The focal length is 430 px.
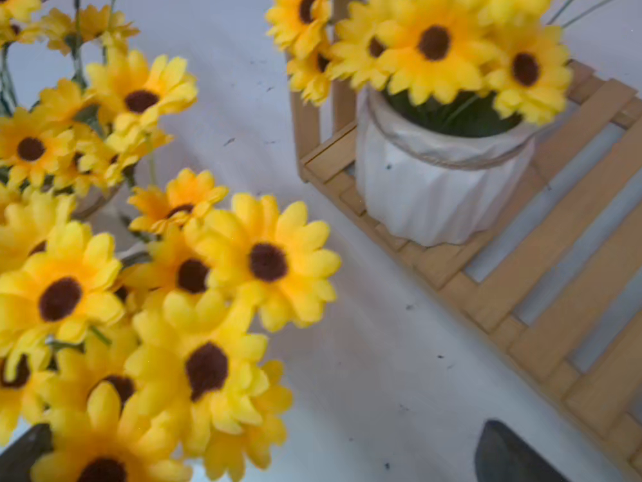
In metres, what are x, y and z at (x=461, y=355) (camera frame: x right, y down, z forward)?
(0.077, 0.059, 0.262)

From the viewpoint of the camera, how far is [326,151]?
31.4cm

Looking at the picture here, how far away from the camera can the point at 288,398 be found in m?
0.112

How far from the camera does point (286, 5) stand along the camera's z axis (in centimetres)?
16.5

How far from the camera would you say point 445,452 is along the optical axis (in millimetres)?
239

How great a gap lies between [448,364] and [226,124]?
231 mm

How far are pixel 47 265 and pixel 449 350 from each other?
0.214 metres

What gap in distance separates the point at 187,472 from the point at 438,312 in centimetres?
20.7

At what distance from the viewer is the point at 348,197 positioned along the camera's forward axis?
0.297m

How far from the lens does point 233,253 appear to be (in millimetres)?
127

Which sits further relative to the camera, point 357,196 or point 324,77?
point 357,196

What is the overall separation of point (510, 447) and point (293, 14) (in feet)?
0.486

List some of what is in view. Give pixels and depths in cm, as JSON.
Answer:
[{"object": "sunflower pots", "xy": [438, 188], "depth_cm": 22.0}]

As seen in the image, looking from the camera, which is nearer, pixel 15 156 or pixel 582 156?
pixel 15 156

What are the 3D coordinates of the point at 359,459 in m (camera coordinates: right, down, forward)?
(0.018, 0.103, 0.237)

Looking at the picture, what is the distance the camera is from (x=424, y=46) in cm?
14.9

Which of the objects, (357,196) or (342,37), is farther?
(357,196)

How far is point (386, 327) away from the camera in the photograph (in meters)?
0.269
